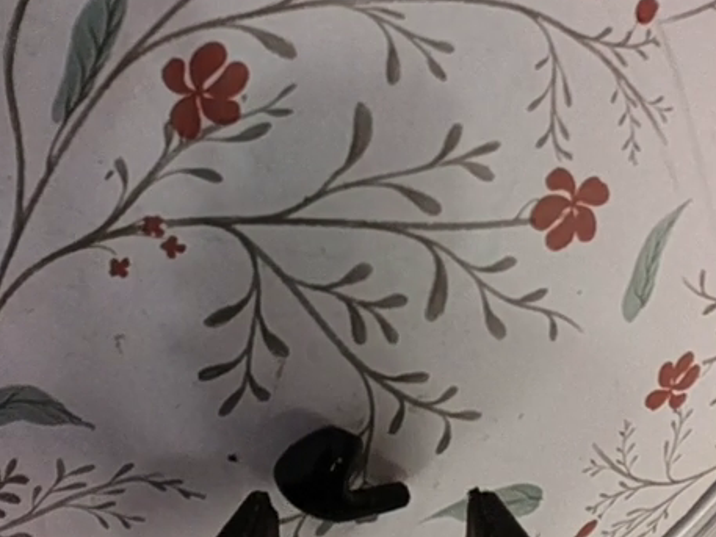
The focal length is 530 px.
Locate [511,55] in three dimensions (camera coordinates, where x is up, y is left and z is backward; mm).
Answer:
(40, -29, -91)

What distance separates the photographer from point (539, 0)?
8.9 cm

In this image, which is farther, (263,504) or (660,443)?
(660,443)

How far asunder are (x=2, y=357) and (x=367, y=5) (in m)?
0.09

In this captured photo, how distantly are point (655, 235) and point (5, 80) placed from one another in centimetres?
13.5

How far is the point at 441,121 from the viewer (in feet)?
0.30

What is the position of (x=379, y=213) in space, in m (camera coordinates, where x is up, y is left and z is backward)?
(0.010, -0.004, -0.094)

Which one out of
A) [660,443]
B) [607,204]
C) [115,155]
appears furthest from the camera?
[660,443]

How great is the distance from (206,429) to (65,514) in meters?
0.04

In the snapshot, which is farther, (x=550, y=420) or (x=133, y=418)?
(x=550, y=420)

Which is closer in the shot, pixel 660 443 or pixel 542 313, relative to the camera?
pixel 542 313

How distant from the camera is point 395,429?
0.11m

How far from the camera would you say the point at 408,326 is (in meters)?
0.10

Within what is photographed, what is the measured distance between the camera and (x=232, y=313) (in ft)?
0.31

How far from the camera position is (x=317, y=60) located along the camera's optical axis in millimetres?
85

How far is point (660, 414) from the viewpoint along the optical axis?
0.12 m

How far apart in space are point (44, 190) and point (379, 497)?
91mm

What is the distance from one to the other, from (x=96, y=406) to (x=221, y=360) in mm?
27

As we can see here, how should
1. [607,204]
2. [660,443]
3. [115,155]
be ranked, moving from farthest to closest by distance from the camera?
[660,443] > [607,204] > [115,155]

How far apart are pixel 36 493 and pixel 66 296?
0.05 m

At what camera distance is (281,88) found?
0.09 metres

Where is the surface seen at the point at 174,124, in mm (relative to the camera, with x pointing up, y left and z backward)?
(24, 31, -83)

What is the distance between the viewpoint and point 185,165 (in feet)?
0.28
